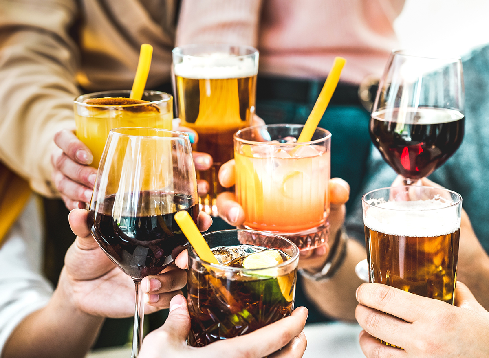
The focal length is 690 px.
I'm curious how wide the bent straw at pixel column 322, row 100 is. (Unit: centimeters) Around 1.0 centimeters, I'd say.
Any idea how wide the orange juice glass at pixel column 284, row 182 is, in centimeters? 8.3 centimeters
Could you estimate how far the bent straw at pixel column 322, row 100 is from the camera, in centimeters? About 57.1 centimeters from the camera.
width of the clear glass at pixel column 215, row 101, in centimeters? Probably around 7.2 centimeters.
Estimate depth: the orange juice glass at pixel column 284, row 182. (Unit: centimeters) I'd estimate 56.7 centimeters.
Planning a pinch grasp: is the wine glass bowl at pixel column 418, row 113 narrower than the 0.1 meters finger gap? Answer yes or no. yes
